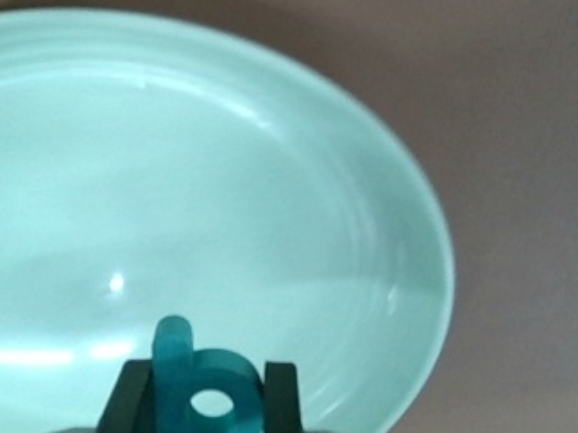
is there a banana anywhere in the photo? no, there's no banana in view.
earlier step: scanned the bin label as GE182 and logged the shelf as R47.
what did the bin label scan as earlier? the bin label scanned as GE182.
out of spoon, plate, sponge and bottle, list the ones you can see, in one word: plate
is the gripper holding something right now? yes, it's got a teal piece between its jaws.
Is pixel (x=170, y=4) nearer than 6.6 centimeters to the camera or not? No.
